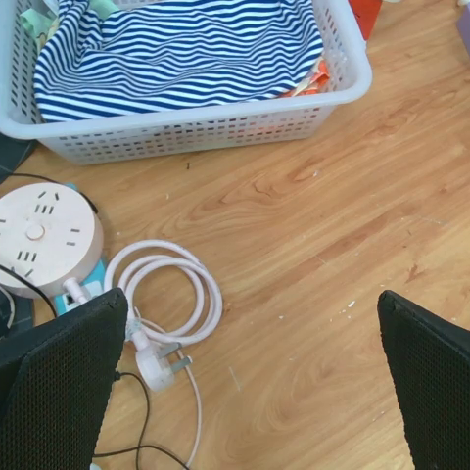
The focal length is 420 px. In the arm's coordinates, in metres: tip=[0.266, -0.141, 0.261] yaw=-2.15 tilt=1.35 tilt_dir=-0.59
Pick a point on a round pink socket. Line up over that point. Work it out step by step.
Round pink socket: at (36, 238)
Where the gripper would land: (241, 391)
Offset right in the image ≈ -0.178 m
Offset up in the image ≈ 0.110 m
Image right, in the arm's axes = (cos(yaw), sin(yaw)) = (cos(-2.15), sin(-2.15)) = (-0.547, -0.837)
Image up, in the arm's axes = (-sin(yaw), cos(yaw)) = (0.837, -0.547)
Move = offset right × image right + offset up × image up = -0.178 × (-0.547, -0.837) + 0.110 × (0.837, -0.547) = (0.189, 0.089) m
Goal = tip + move = (0.266, -0.141) + (0.189, 0.089) = (0.455, -0.052) m
Distance to move = √(0.189² + 0.089²) = 0.209 m
Lined up before the move (within 0.02 m)? 0.209 ≥ 0.02, so no
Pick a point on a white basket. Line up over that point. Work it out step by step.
White basket: at (191, 132)
Where the gripper would land: (241, 391)
Offset right in the image ≈ -0.057 m
Offset up in the image ≈ 0.227 m
Image right, in the arm's axes = (cos(yaw), sin(yaw)) = (cos(-2.15), sin(-2.15)) = (-0.547, -0.837)
Image up, in the arm's axes = (-sin(yaw), cos(yaw)) = (0.837, -0.547)
Move = offset right × image right + offset up × image up = -0.057 × (-0.547, -0.837) + 0.227 × (0.837, -0.547) = (0.221, -0.076) m
Goal = tip + move = (0.266, -0.141) + (0.221, -0.076) = (0.487, -0.217) m
Distance to move = √(0.221² + (-0.076)²) = 0.234 m
Lined up before the move (within 0.02 m)? 0.234 ≥ 0.02, so no
